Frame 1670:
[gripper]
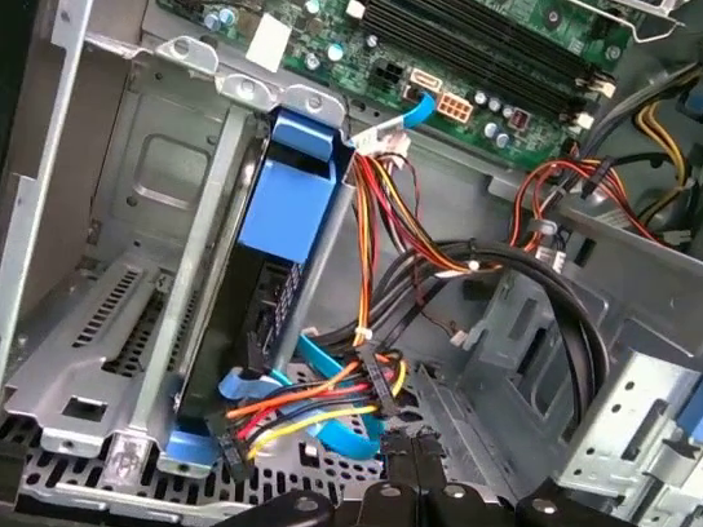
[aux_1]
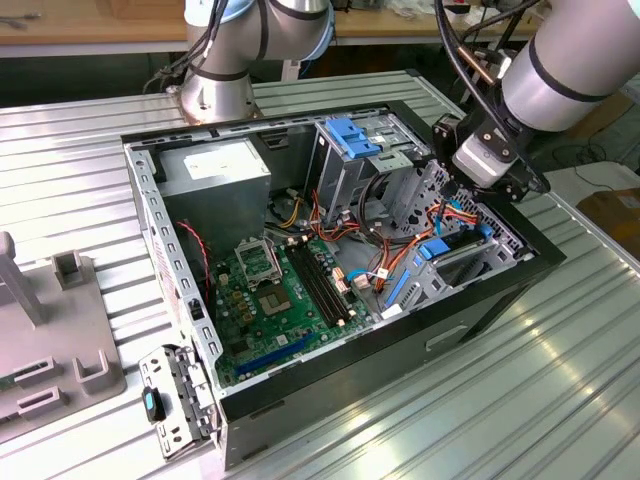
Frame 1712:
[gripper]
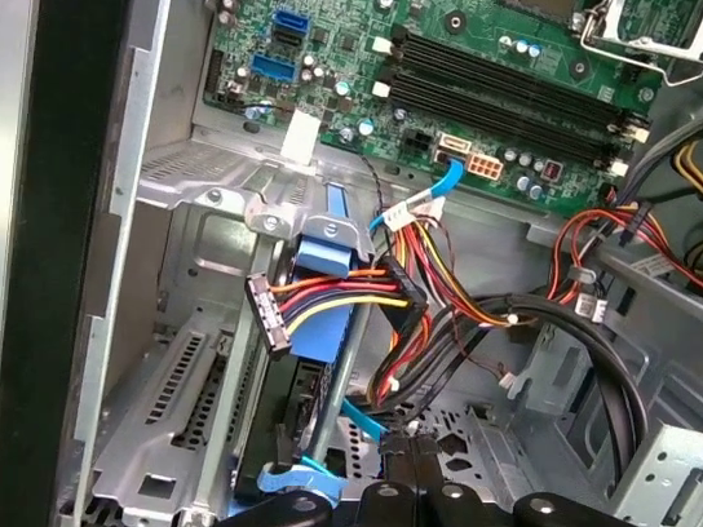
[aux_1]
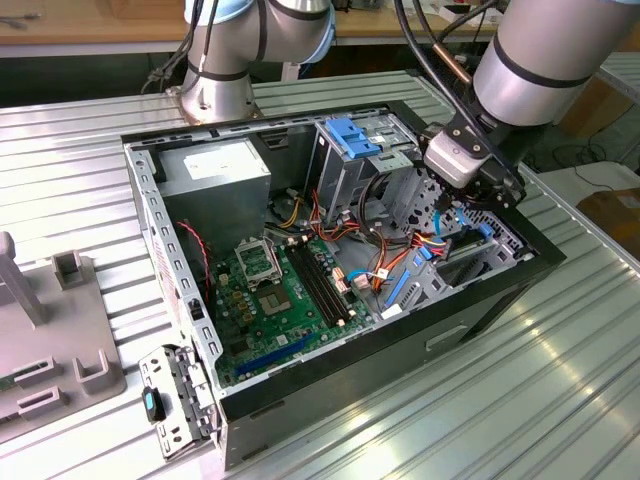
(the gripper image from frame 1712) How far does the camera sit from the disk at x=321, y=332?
172 millimetres
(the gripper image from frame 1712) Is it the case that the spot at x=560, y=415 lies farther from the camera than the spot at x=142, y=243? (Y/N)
Y
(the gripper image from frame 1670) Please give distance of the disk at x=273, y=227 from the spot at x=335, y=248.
172 millimetres
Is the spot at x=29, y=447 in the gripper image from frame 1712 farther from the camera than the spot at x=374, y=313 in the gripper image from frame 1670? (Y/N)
N
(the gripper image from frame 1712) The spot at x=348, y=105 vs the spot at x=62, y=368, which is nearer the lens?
the spot at x=62, y=368
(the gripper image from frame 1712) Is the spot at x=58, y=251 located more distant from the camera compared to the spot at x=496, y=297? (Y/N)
N
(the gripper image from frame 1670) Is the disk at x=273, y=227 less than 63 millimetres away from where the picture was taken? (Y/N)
N
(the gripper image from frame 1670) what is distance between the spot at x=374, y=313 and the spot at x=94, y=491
149 millimetres
